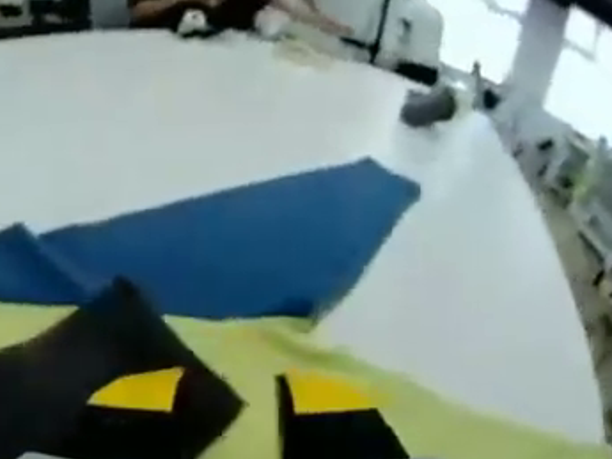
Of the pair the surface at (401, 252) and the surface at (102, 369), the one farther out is the surface at (401, 252).
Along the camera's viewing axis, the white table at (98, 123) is 34.4 cm out.
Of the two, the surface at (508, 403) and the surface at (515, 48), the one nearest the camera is the surface at (508, 403).
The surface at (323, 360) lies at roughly 18.6 cm from the camera.
